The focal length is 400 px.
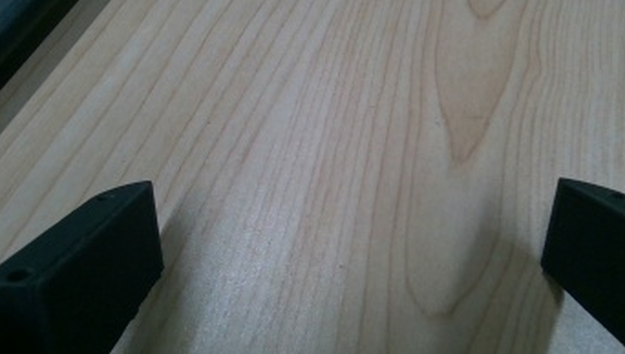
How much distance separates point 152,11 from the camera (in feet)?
0.59

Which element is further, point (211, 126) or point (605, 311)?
point (211, 126)

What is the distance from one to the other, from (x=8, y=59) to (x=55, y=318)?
155 mm

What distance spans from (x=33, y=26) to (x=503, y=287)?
0.21 meters

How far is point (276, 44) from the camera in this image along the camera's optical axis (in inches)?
6.71

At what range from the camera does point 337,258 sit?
0.421 ft

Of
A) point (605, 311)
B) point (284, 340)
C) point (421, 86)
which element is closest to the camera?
point (605, 311)

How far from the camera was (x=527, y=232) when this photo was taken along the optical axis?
0.439 ft

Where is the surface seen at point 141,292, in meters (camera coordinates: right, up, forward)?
(-0.038, -0.026, 0.087)

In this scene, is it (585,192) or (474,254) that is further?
(474,254)

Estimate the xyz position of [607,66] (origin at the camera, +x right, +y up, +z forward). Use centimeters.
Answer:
(12.5, 4.7, 16.7)

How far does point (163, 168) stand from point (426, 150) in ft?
0.32

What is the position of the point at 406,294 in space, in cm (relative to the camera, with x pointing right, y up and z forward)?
(2.9, -3.7, 12.4)

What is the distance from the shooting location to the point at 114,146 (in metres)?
0.15

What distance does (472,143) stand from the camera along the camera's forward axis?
0.486 feet

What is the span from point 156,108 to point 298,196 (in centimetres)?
6.7

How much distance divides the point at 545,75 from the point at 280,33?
11.3 centimetres

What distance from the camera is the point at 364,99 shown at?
15.5 cm

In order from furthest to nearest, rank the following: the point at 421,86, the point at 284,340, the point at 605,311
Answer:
1. the point at 421,86
2. the point at 284,340
3. the point at 605,311

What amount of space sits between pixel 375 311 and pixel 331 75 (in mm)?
93

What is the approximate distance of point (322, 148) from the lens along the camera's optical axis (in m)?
0.14

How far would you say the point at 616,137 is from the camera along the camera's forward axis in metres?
0.15

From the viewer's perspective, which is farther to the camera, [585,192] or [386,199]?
[386,199]
